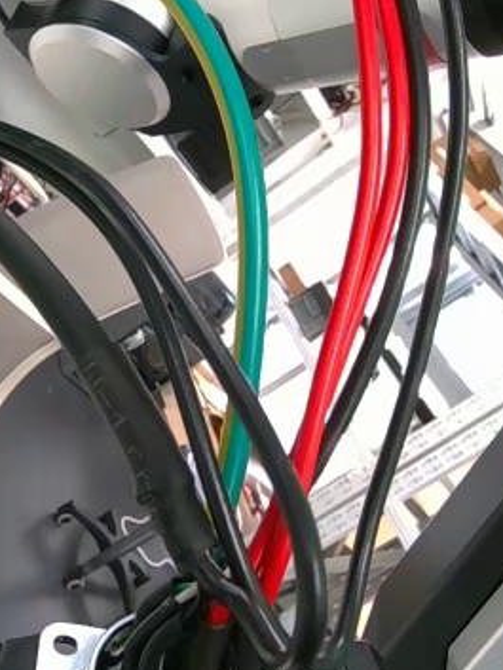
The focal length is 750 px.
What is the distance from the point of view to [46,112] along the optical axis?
104.03 inches

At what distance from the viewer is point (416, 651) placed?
0.16 m

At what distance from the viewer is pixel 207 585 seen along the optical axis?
0.306 ft

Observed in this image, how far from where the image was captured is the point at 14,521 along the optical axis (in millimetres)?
1973

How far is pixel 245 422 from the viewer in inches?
4.04

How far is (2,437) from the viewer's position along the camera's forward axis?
2.13m

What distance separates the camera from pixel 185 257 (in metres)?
1.26

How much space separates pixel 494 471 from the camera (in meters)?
0.17
